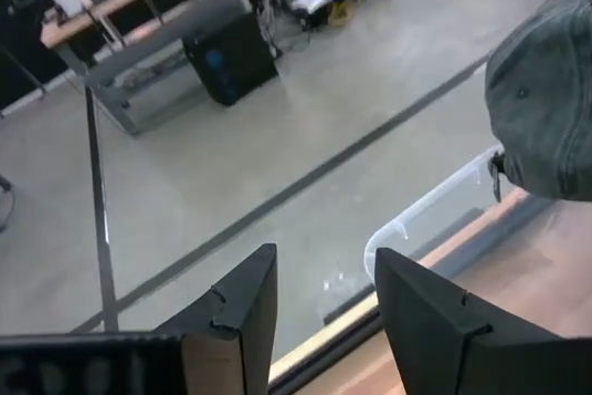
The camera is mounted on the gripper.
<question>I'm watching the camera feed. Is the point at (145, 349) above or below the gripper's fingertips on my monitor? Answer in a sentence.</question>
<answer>The point at (145, 349) appears below the gripper's fingertips in the shot.</answer>
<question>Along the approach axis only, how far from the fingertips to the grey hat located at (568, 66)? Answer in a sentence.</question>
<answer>Along where the gripper points, the separation between its tips and the grey hat located at (568, 66) is 0.158 metres.</answer>
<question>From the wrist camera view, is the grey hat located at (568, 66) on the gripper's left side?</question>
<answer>No.</answer>
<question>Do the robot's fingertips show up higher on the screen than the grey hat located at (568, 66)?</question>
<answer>No.</answer>
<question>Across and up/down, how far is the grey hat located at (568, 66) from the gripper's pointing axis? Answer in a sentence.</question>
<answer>The in-plane displacement from the gripper axis to the grey hat located at (568, 66) amounts to 0.171 metres to the right and 0.058 metres up.</answer>
